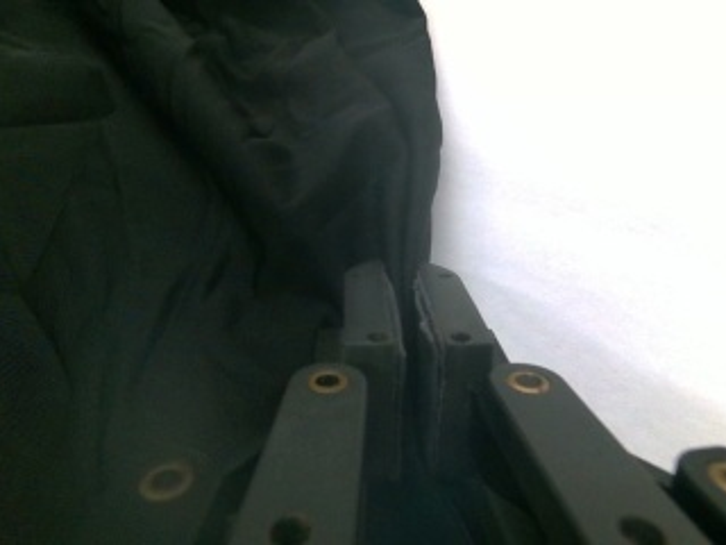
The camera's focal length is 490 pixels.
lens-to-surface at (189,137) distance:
16.6 centimetres
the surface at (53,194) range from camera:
16.6 centimetres
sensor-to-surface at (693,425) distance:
11.2 centimetres
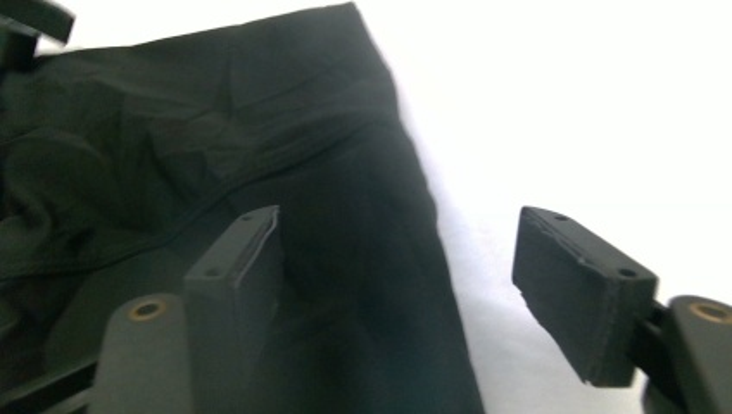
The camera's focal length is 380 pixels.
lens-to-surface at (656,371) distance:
6.3 centimetres
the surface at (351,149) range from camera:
17.4 centimetres
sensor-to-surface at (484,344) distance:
14.0 centimetres
